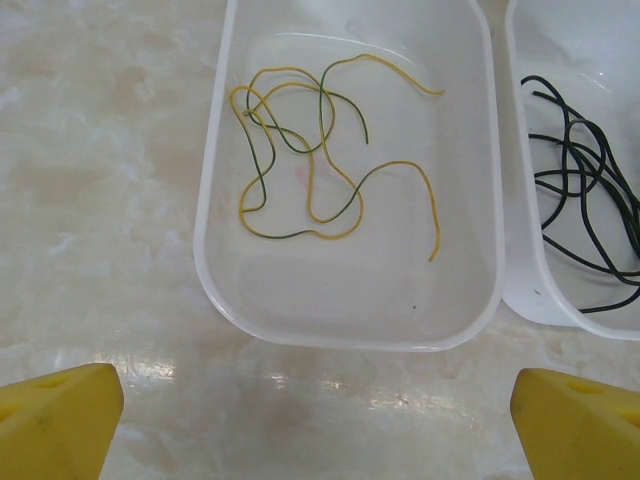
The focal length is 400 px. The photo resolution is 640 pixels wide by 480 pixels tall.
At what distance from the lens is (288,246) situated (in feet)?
0.840

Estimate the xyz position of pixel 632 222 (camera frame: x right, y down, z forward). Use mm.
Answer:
(250, -16, 305)

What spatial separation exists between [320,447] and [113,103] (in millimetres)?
257

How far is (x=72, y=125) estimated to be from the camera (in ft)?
0.829

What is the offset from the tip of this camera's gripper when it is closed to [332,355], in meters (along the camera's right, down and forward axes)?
(0.011, 0.036, 0.154)

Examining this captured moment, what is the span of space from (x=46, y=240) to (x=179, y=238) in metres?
0.077

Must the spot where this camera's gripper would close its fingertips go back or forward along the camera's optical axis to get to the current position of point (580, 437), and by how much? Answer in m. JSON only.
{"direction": "back", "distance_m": 0.022}

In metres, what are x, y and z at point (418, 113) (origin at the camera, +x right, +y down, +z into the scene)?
(0.080, -0.098, 0.297)

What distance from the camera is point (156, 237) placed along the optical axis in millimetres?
245

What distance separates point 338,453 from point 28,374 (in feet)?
0.595

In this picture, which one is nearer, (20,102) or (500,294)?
(500,294)

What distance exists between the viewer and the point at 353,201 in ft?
0.893

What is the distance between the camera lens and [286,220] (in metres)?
0.260

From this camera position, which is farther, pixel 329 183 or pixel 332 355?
pixel 329 183

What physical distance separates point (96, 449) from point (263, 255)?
17.1 centimetres

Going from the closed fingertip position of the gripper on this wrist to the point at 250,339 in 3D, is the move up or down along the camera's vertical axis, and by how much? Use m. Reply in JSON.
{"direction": "down", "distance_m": 0.025}

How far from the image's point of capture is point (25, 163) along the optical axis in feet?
0.792

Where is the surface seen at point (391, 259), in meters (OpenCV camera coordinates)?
(0.053, 0.011, 0.267)

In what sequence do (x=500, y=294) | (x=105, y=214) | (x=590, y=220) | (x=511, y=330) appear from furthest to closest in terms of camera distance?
(x=590, y=220) → (x=511, y=330) → (x=105, y=214) → (x=500, y=294)

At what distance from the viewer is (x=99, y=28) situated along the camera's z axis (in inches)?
10.74

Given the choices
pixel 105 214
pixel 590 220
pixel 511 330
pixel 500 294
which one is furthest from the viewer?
pixel 590 220

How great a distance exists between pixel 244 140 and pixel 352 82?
3.80 inches

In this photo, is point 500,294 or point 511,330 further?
point 511,330

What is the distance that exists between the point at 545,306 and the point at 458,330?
0.206 feet

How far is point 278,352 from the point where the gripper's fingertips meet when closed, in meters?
0.153

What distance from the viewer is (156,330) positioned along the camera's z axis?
0.762 ft

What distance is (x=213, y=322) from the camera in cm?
23.9
